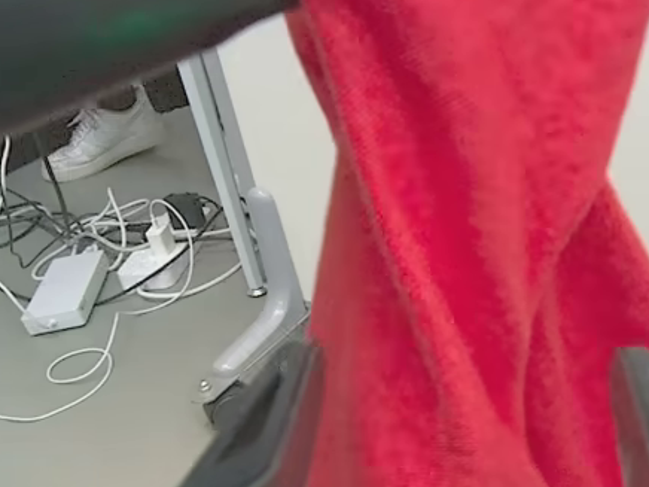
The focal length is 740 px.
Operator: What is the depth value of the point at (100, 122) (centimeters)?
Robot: 186.2 centimeters from the camera.
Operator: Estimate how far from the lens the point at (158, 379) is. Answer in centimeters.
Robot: Close to 106.1 centimeters.
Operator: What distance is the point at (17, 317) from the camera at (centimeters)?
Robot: Looks like 131.5 centimeters.
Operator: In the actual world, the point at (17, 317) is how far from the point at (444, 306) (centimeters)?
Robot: They're about 133.2 centimeters apart.
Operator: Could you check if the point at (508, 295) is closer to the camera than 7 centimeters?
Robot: No
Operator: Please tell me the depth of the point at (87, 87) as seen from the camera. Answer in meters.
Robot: 0.079 meters from the camera.
